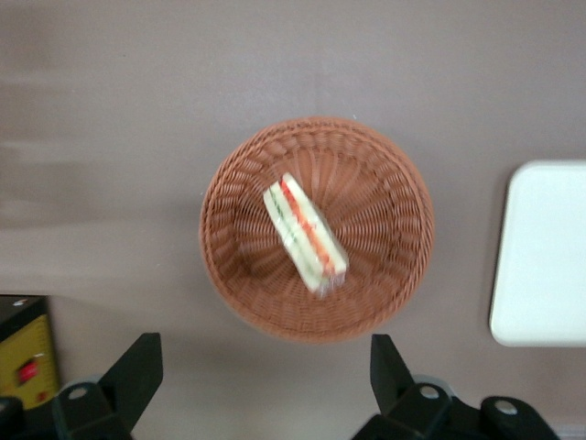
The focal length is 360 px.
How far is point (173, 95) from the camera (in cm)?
45.9
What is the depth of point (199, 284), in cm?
52.1
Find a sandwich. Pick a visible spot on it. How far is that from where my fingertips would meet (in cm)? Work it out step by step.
Where the fingertips would meet: at (269, 338), depth ≈ 16.3 cm
Sandwich: at (304, 235), depth ≈ 40.3 cm
Forward = object depth − fingertip depth = 40.3 − 16.3 = 24.0 cm
Right of the fingertips ≈ 2.2 cm
Down from the fingertips ≈ -4.1 cm
Distance = √(forward² + right² + down²) = √(24.0² + 2.2² + (-4.1)²) = 24.4 cm
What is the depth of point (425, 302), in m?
0.523
